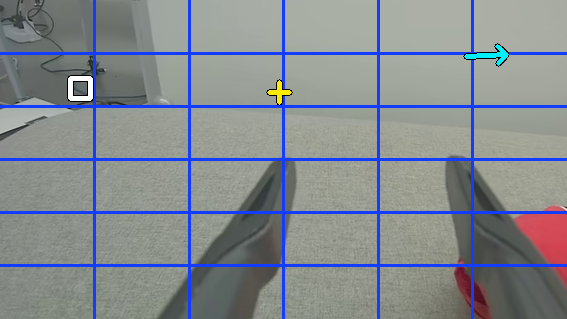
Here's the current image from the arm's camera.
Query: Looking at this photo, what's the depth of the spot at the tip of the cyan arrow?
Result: 0.55 meters
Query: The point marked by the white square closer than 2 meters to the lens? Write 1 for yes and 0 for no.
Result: 1
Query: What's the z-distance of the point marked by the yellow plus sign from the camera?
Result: 0.67 meters
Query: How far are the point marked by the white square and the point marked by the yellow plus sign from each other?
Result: 0.85 meters
